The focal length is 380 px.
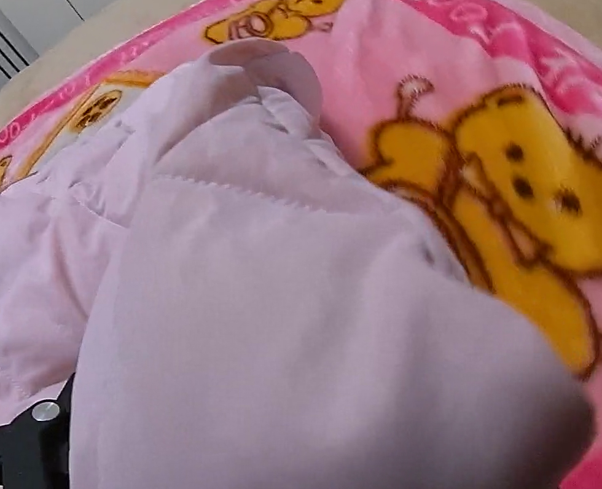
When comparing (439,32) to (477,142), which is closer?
(477,142)

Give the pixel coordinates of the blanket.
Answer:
(535, 101)

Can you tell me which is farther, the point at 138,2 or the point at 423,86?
the point at 138,2

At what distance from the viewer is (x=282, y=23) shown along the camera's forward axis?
397 mm

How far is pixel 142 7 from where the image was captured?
856 millimetres

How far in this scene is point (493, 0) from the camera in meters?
0.301

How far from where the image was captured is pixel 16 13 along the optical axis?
1.577m

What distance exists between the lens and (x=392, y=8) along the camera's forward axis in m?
0.339

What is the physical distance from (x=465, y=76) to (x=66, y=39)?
1513 mm

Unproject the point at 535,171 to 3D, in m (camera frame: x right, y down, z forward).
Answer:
(0.135, -0.040, 0.181)

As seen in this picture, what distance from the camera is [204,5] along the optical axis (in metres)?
0.560

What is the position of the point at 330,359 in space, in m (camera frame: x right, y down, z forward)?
(0.006, 0.022, 0.071)

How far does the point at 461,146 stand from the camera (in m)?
0.208

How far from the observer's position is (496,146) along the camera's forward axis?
0.199 meters

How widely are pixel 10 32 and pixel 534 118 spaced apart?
3458 millimetres

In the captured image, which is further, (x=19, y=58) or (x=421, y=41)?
(x=19, y=58)

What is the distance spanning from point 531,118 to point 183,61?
16.19 inches

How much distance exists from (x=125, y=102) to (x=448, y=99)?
38.7 centimetres
